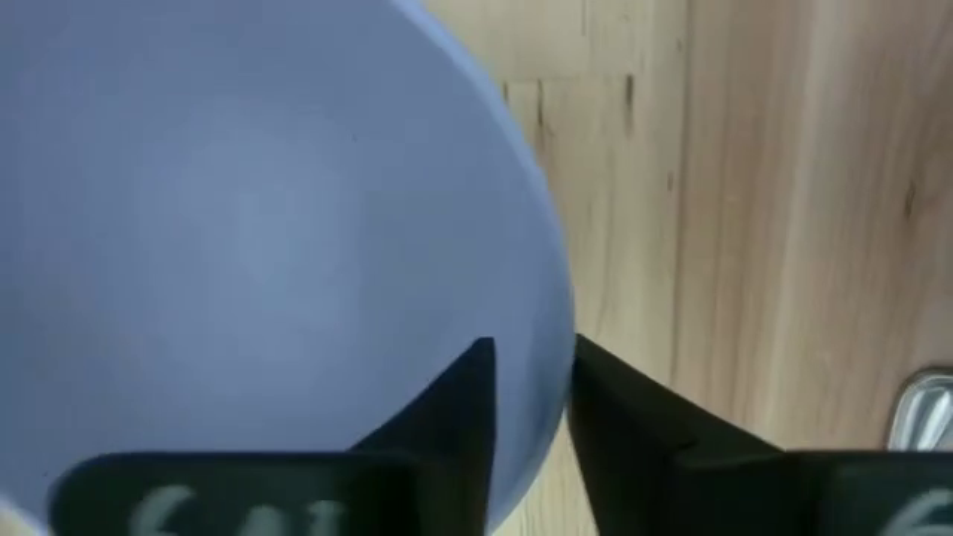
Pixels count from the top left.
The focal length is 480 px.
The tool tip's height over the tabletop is 0.06 m.
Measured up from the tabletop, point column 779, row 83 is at 0.00 m.
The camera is 0.15 m above the tabletop.
